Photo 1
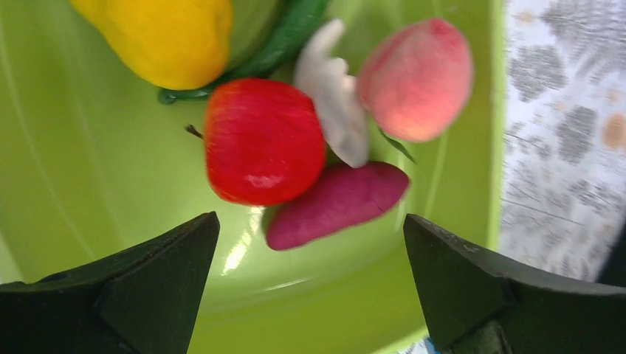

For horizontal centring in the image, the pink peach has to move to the left.
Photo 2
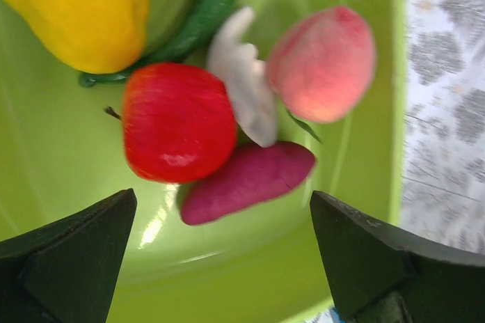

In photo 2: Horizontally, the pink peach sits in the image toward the right.
